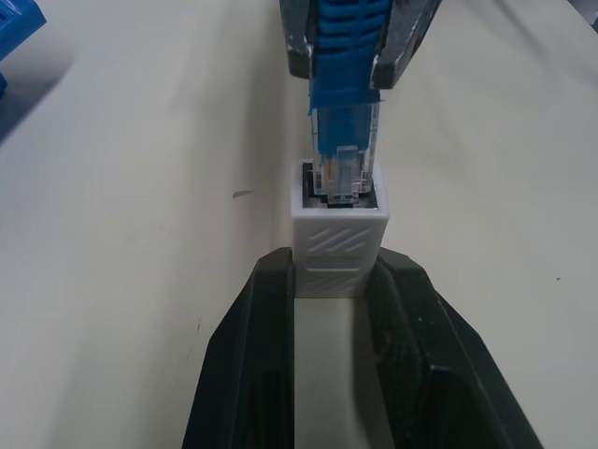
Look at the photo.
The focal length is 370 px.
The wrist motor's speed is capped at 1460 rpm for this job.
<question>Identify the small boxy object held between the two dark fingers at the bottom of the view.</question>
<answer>It is a white connector housing with an opening in its top and slanted ridges on its side.</answer>
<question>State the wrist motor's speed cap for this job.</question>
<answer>The wrist motor's speed is capped at 1460 rpm.</answer>
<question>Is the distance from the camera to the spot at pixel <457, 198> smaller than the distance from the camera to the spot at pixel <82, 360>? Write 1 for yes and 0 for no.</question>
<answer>0</answer>
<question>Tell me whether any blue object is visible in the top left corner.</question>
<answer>Yes, part of a blue object is visible in the top left corner.</answer>
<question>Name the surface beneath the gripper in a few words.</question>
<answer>A plain, pale, flat surface.</answer>
